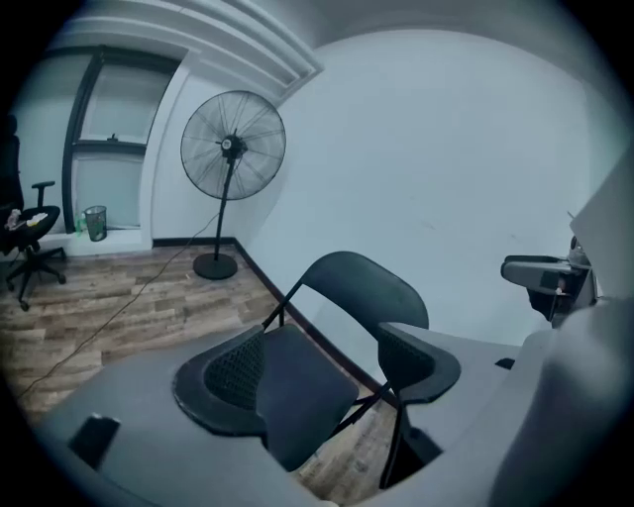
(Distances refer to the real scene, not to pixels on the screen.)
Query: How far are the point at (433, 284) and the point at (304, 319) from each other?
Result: 85.2 cm
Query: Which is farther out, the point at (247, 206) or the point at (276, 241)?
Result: the point at (247, 206)
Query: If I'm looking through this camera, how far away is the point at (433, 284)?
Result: 55.8 cm
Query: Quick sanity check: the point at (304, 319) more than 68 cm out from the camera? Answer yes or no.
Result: yes
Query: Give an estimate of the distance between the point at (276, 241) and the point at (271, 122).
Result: 91.1 cm
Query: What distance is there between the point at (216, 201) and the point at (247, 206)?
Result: 32.6 cm
